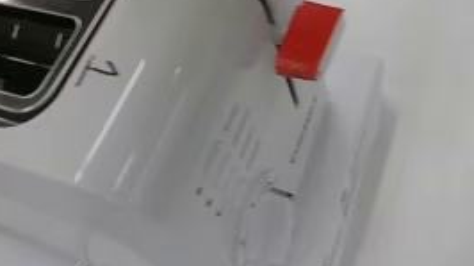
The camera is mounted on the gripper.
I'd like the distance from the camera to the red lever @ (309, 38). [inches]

The camera is 9.2 inches from the red lever @ (309, 38).

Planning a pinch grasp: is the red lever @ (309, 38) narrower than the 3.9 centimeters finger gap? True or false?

true

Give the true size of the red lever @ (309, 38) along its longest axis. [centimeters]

It's 3.5 centimeters long.

